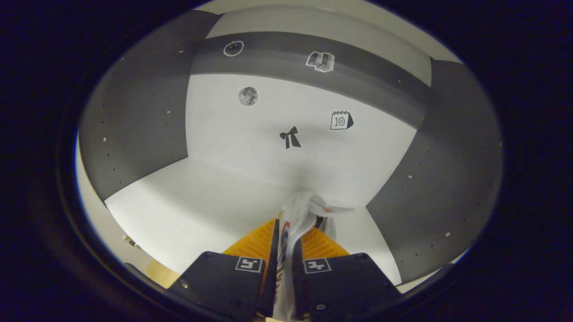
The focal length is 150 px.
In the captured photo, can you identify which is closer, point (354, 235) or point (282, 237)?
point (282, 237)

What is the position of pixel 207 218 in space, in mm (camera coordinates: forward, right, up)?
(175, -120, -92)

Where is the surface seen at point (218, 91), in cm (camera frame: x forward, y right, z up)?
(22.1, -13.4, 16.2)

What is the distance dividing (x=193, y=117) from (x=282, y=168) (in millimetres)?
245

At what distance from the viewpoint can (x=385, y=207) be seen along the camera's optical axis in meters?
0.239

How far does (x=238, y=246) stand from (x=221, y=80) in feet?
0.968

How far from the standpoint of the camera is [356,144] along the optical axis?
239mm

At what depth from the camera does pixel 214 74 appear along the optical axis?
7.86 inches

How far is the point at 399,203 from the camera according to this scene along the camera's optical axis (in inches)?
7.77

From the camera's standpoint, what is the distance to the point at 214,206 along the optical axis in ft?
0.671

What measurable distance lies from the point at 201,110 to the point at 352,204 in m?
0.432

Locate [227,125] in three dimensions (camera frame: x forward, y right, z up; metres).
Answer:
(0.262, -0.121, 0.089)

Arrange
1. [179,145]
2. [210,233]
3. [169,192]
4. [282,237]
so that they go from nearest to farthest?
[282,237] → [210,233] → [169,192] → [179,145]

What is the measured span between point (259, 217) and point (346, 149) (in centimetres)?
20.3

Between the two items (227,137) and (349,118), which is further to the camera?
(227,137)

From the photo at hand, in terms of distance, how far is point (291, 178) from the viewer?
0.307 metres

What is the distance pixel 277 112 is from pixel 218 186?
0.195 m

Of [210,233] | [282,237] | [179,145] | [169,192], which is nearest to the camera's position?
[282,237]

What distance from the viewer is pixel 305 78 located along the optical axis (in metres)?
0.193

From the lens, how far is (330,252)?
86 mm

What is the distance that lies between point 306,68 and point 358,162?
217mm

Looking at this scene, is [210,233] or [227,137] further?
[227,137]

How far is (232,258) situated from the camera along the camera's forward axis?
0.214 feet
